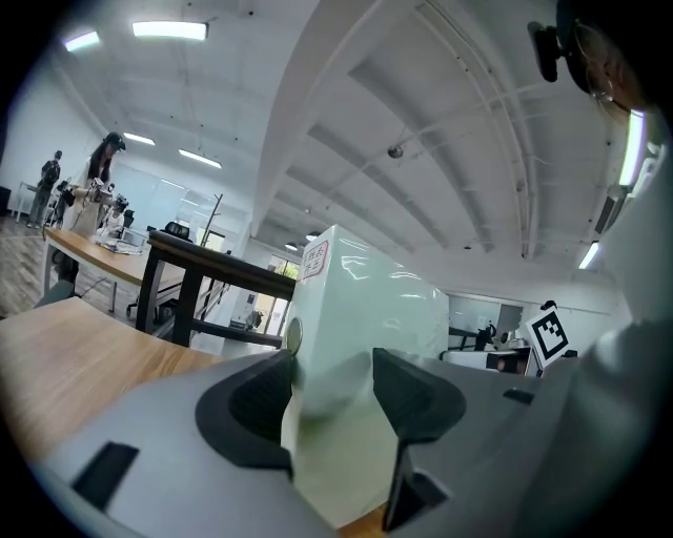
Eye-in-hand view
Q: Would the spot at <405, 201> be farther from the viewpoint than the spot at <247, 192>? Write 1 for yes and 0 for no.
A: 0
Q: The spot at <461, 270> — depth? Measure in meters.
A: That's 4.81 m.
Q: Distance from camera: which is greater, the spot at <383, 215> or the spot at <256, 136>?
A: The more distant is the spot at <383, 215>.
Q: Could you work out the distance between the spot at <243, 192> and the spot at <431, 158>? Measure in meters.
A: Roughly 5.06 m.
